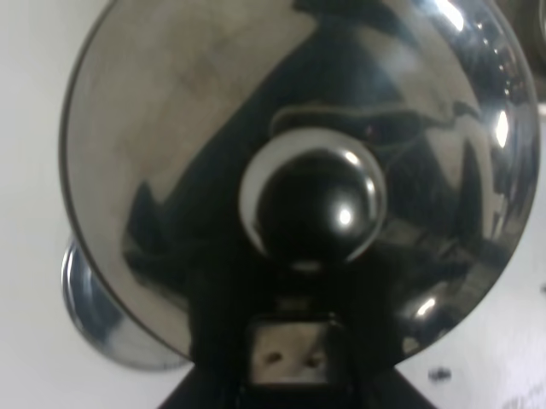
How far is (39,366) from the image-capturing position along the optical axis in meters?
0.31

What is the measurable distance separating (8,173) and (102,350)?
0.11 metres

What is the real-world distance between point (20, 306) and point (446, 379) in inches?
9.48

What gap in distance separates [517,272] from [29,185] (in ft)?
0.85

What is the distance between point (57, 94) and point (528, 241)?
0.25 meters

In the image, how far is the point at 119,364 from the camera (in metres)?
0.30

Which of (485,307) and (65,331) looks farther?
(65,331)

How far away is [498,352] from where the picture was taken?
0.833 feet

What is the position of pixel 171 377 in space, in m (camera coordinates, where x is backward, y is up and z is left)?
(-0.293, -0.096, 0.059)

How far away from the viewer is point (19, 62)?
0.28 m

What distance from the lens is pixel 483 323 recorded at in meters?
0.25

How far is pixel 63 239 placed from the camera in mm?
294

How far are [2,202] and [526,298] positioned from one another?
0.28m

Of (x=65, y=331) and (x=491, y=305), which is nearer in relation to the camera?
(x=491, y=305)

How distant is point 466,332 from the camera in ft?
0.84

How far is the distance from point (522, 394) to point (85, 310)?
0.23 m

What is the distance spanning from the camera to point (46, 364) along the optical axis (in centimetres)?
30.8

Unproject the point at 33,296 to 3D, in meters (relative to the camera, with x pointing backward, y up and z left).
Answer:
(-0.303, -0.051, 0.141)

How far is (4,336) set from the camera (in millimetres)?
311

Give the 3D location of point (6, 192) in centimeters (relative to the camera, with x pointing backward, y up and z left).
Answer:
(-29.5, 0.9, 15.3)
